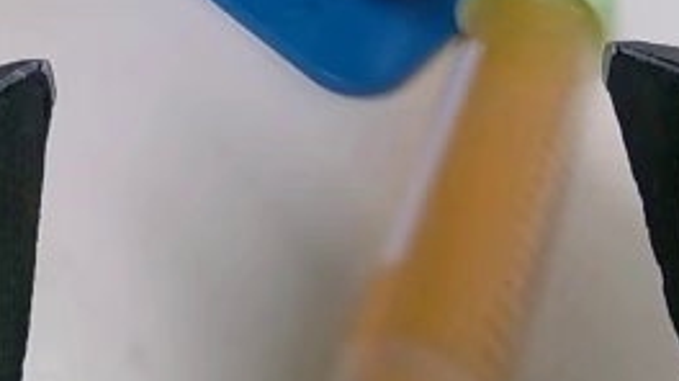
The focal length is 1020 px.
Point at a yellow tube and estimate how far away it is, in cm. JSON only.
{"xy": [430, 356], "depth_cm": 17.7}
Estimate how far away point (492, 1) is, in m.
0.225
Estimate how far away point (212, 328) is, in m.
0.196
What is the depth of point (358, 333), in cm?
18.9
